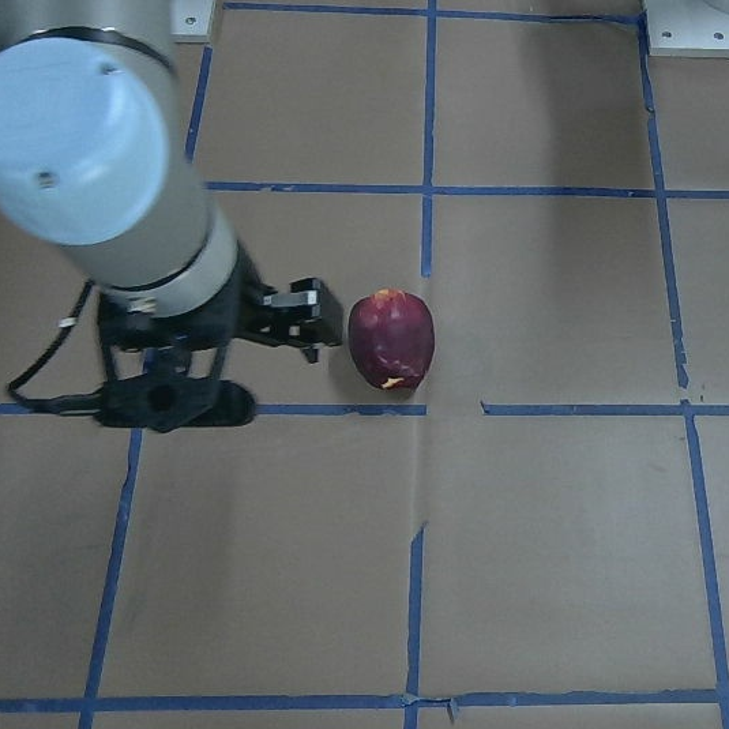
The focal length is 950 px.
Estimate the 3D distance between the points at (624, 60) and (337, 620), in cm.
66.0
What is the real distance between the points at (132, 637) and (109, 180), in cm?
49.6
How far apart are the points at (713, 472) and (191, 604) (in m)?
0.451
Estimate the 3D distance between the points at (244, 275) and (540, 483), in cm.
37.7
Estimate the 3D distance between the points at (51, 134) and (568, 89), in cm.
72.3
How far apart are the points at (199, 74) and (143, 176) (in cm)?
67.0
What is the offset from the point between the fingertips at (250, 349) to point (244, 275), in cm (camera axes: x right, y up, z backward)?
3.3, 5.4, 13.9
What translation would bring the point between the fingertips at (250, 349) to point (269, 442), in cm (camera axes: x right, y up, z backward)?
-2.1, -9.4, -14.5
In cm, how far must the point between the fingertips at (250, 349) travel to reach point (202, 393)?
18.3
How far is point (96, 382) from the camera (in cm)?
85.0
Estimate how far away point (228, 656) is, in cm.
74.4
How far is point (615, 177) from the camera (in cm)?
98.8
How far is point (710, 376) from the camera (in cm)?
88.0
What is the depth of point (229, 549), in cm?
78.7
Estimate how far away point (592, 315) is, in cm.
90.7
